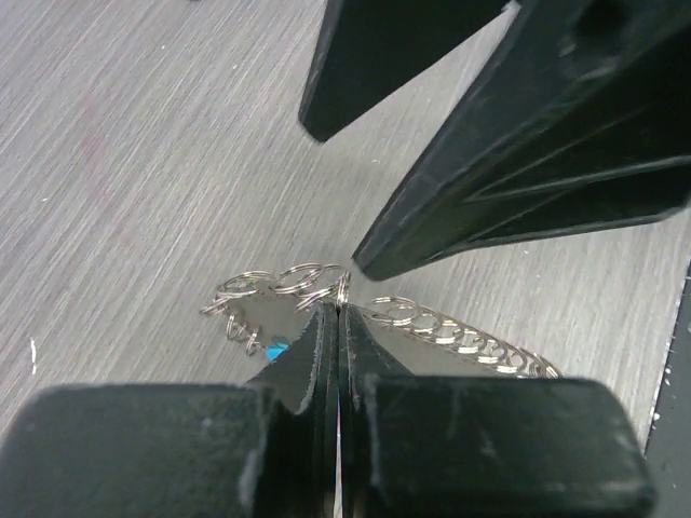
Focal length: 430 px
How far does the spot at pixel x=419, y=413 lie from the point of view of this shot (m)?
0.032 meters

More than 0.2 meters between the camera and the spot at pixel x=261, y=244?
yes

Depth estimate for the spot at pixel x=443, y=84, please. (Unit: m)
0.336 meters

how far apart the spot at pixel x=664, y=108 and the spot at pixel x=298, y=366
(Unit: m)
0.089 meters

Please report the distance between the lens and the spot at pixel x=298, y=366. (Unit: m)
0.088 meters

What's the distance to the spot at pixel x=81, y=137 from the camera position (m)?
0.318 meters

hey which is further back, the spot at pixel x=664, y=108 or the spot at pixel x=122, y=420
the spot at pixel x=664, y=108

